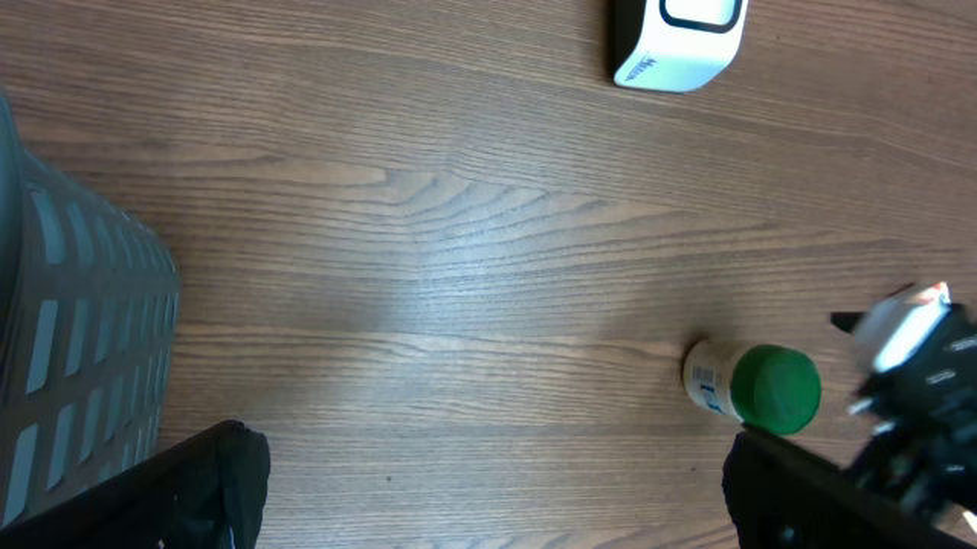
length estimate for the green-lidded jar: 11.4 cm.
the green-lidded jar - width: 5.8 cm.
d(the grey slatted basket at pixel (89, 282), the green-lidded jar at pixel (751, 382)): 37.6 cm.
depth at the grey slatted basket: 17.5 cm.
